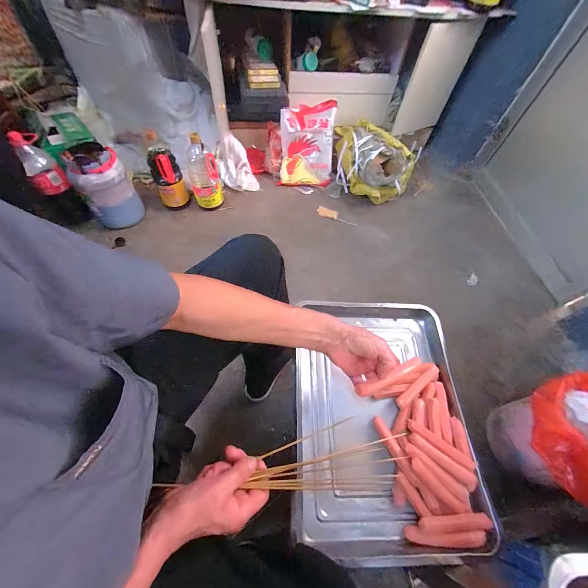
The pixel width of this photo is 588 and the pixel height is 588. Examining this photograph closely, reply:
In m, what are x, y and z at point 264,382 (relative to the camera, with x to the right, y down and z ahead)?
(-0.084, 0.258, 0.772)

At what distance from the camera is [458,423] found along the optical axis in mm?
491

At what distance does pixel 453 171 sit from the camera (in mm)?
1279

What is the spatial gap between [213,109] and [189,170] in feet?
0.988

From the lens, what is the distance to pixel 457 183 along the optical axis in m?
1.228

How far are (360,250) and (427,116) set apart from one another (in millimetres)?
795

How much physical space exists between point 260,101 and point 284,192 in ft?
1.207

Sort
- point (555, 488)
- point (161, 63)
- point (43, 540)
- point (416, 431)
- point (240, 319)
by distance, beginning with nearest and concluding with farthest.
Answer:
point (43, 540), point (240, 319), point (416, 431), point (555, 488), point (161, 63)

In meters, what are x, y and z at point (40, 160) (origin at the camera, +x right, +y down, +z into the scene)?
(-0.790, -0.415, 0.827)

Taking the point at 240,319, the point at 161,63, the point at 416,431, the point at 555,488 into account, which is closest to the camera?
the point at 240,319

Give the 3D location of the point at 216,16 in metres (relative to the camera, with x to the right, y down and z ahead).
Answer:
(-0.267, -0.953, 0.912)

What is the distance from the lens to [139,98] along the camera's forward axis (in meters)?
1.091

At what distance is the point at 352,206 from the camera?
3.992 feet

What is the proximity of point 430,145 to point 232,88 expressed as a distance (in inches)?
38.35

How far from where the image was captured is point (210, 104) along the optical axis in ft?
3.609

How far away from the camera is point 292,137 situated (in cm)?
112.8

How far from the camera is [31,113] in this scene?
3.089ft

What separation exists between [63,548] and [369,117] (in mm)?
1543

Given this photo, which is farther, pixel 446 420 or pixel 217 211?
pixel 217 211

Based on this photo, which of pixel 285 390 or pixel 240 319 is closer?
pixel 240 319

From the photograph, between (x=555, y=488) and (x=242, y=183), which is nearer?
(x=555, y=488)

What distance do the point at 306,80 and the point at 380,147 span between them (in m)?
0.413

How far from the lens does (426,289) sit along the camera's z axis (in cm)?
103.7
